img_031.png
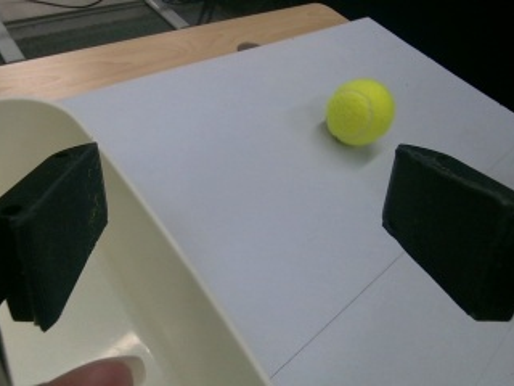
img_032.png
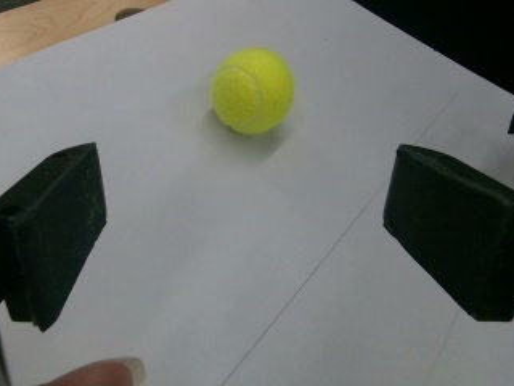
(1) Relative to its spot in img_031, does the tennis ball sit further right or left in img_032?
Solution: left
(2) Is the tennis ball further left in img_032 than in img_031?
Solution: yes
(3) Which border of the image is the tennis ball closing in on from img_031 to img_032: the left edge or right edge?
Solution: left edge
